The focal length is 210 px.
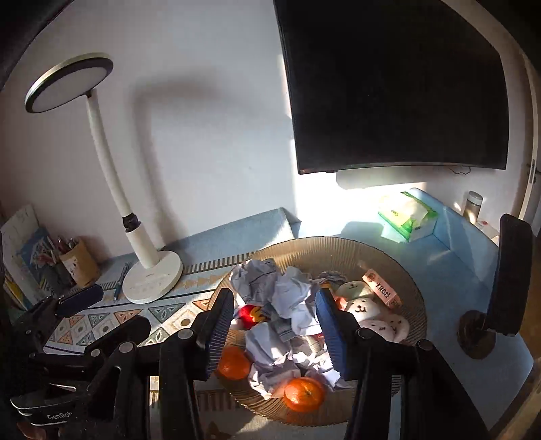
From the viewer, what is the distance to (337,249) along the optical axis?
1.056 ft

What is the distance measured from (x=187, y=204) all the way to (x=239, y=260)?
6.89 inches

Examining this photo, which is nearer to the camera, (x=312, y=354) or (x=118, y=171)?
(x=312, y=354)

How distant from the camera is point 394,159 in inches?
13.64

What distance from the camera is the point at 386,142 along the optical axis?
325 mm

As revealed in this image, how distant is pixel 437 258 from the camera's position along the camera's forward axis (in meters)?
0.34

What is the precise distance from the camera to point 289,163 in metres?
0.43

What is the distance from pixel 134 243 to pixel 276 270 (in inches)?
13.06

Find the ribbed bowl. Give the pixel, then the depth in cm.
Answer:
(338, 245), 32.1 cm

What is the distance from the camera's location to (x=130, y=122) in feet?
1.02

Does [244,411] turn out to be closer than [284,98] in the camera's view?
Yes

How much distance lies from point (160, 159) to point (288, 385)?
0.45 metres

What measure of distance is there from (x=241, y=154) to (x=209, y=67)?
20.6 centimetres

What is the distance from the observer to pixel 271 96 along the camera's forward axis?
0.35m

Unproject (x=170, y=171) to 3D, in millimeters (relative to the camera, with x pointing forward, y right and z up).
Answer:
(395, -221, 147)

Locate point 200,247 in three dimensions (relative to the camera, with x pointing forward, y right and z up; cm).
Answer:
(47.3, -17.0, -1.8)

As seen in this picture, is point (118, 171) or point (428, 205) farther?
point (428, 205)

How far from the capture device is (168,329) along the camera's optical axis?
11.89 inches
